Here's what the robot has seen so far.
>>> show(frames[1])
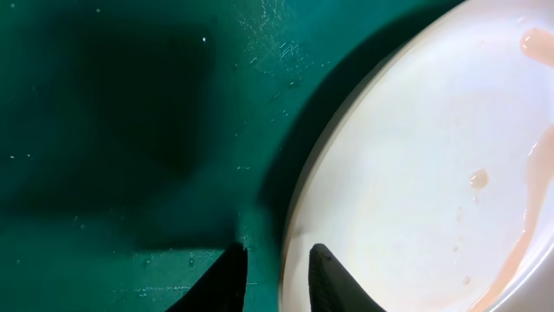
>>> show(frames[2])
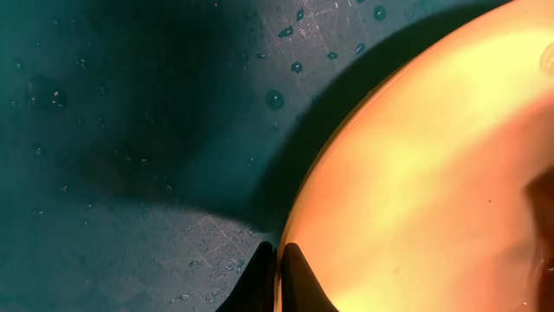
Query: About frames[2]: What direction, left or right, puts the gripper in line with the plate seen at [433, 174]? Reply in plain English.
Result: The plate seen at [433, 174]? right.
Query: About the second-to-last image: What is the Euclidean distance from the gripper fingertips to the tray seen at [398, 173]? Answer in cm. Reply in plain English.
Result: Approximately 5.6 cm.
